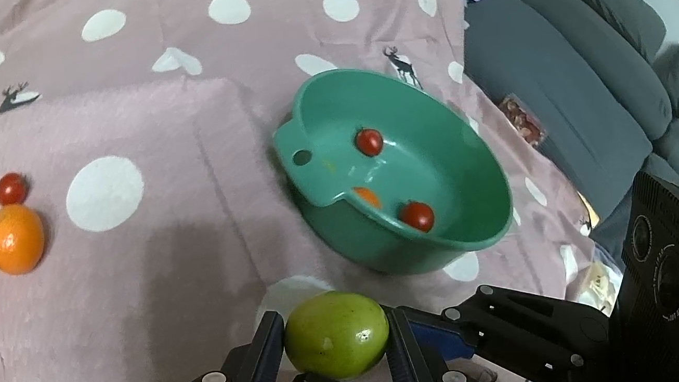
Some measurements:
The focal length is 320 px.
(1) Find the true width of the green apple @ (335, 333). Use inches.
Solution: 1.4 in
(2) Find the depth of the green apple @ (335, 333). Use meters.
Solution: 0.100 m
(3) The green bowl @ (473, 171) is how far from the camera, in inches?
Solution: 12.1 in
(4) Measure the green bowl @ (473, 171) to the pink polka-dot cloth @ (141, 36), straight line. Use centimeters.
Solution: 44.9 cm
